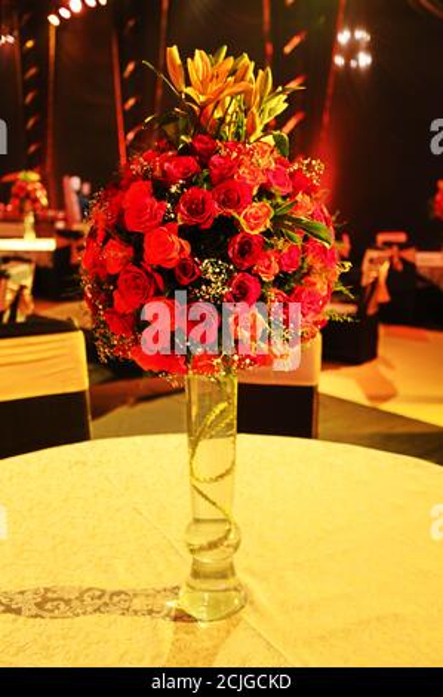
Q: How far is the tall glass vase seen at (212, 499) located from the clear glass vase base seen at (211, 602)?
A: About 0.17 m
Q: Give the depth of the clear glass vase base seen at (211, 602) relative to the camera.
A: About 1.83 m
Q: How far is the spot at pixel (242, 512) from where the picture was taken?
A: About 2.23 m
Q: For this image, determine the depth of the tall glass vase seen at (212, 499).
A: About 1.85 m
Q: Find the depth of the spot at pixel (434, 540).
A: About 2.10 m
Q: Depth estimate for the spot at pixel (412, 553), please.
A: About 2.05 m
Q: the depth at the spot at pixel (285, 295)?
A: About 1.81 m
